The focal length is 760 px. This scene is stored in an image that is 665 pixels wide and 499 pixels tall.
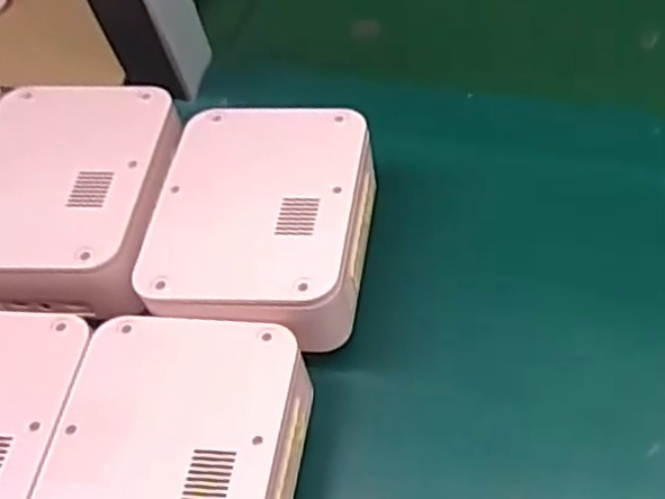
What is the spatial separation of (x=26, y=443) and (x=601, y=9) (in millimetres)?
430

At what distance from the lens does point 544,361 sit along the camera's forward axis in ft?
1.498

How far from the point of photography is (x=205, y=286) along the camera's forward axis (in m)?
0.363

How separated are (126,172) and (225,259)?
0.080m

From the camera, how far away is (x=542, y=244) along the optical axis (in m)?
0.463

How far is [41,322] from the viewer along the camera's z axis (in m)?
0.378

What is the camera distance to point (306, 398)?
36.5cm

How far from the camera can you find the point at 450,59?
50.7 cm

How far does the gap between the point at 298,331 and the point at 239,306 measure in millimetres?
31

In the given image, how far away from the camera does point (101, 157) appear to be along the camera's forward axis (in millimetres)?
423

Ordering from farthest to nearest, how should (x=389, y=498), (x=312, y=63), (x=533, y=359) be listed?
(x=312, y=63) → (x=533, y=359) → (x=389, y=498)

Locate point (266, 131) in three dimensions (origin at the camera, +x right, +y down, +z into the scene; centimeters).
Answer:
(-3.2, -5.9, 41.9)

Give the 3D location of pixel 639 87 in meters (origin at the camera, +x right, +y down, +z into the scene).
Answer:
(0.196, -0.102, 0.478)

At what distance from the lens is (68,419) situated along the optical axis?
1.139 ft

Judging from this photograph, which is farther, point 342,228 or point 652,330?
point 652,330

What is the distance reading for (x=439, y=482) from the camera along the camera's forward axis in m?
0.424

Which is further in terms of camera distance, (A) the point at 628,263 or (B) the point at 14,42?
(B) the point at 14,42

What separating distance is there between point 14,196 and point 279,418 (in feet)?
0.607

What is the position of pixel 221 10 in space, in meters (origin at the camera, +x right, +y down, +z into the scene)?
(-0.070, -0.156, 0.558)

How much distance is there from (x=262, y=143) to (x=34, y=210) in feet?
0.380

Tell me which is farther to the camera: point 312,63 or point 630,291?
point 312,63

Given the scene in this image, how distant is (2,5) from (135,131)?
8.10 inches

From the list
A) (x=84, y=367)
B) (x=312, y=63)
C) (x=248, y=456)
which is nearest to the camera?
(x=248, y=456)
